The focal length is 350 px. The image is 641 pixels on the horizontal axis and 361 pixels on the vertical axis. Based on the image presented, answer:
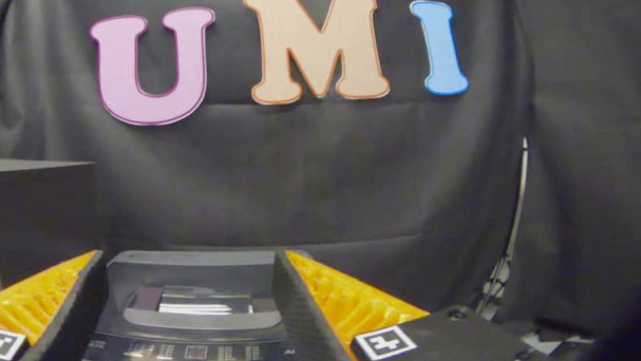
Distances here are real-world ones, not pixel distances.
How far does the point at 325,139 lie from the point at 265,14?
341 millimetres

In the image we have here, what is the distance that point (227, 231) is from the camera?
2.449 feet

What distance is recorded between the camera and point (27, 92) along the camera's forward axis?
0.54m

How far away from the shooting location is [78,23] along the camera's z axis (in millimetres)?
578

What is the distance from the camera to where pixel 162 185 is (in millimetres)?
694

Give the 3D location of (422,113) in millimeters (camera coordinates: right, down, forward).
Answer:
(258, -171, 811)

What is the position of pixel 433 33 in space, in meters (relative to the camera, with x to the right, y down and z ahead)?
(0.326, -0.407, 0.803)

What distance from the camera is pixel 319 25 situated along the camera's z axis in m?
0.71

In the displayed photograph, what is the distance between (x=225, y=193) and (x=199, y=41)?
0.39 metres

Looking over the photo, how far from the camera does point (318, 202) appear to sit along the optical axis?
78.0 cm

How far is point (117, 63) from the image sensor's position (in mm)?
617

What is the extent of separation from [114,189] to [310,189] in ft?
1.44

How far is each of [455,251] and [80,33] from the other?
3.779 ft

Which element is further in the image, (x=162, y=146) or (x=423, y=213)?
(x=423, y=213)

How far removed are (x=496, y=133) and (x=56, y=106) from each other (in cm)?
112.3

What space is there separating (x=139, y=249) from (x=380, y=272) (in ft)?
1.91

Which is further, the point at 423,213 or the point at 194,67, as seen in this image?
the point at 423,213

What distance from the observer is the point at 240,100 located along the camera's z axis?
692mm

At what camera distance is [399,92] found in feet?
2.59

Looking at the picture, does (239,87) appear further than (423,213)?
No

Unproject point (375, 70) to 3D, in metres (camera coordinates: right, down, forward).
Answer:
(0.139, -0.279, 0.761)
